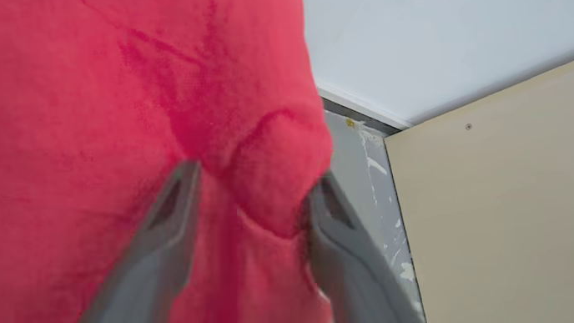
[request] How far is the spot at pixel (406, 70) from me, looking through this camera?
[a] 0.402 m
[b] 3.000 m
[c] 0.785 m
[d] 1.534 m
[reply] c
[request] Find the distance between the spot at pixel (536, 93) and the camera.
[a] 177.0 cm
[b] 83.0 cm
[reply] b
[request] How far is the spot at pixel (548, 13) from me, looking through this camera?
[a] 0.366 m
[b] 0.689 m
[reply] b
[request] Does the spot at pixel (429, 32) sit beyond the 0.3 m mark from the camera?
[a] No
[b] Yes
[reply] b
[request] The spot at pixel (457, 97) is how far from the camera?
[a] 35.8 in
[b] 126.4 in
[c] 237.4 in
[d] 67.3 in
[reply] a
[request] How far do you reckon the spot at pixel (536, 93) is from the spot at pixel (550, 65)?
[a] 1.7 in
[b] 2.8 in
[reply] b
